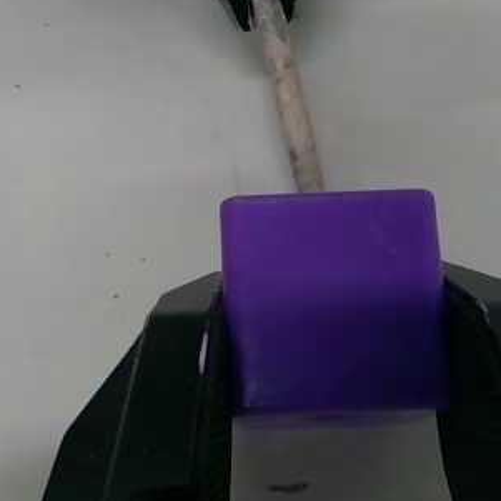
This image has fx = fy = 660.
Input: How wide is the small purple plastic cube @ 332,298 from the gripper's point of view, in cm?
Output: About 2.6 centimetres.
